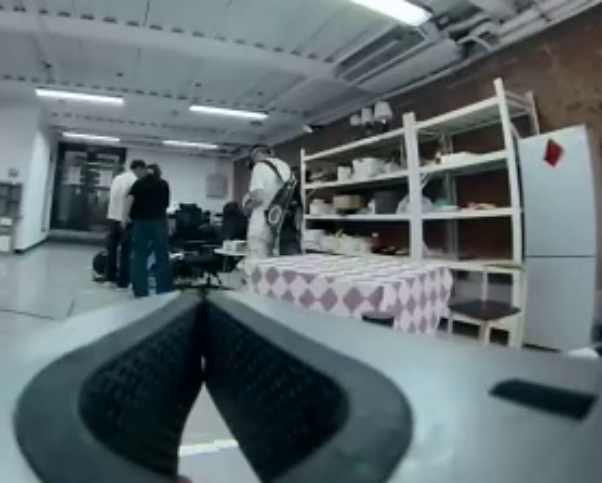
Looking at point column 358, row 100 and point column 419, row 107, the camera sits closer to point column 419, row 107.
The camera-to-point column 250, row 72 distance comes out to 12.7 ft.
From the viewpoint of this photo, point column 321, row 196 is 16.4 ft away.
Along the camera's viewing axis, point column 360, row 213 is 13.3 ft out.
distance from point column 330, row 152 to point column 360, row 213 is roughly 2.8 ft
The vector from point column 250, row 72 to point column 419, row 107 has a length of 7.2 ft.
